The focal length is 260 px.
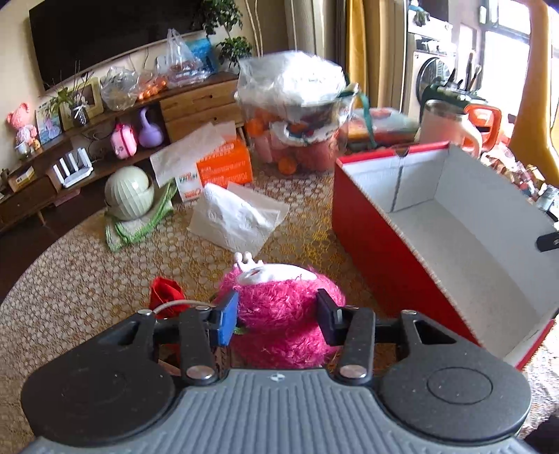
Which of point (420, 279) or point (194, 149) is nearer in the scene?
point (420, 279)

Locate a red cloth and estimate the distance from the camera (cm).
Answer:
(166, 293), 25.0 cm

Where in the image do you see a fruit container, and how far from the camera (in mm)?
(297, 115), 379 mm

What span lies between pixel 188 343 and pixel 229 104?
5.264 ft

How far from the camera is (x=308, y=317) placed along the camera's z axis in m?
0.130

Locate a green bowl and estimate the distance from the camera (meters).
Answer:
(128,192), 0.357 meters

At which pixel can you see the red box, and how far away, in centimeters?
[384,244], 21.9 centimeters

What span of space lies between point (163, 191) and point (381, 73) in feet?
5.162

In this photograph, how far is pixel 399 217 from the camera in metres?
0.353

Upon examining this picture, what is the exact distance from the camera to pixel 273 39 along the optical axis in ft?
4.536

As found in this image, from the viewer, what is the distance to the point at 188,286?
306 millimetres

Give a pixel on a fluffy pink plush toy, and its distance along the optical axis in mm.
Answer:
(280,307), 128 mm

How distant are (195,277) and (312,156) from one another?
0.275 metres

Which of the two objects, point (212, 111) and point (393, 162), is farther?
point (212, 111)

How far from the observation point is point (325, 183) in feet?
1.426

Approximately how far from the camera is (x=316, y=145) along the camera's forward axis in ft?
1.365

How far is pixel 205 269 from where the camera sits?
32.4 cm

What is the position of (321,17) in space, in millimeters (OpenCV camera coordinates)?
(277, -1318, 1178)

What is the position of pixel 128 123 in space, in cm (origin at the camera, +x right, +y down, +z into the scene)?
(-91.4, -67.3, 132.8)

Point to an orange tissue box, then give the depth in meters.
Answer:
(224, 168), 0.410 meters

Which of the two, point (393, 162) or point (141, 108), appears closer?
point (393, 162)

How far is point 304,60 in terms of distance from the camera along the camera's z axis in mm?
336

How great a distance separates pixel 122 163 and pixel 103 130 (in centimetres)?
34.2
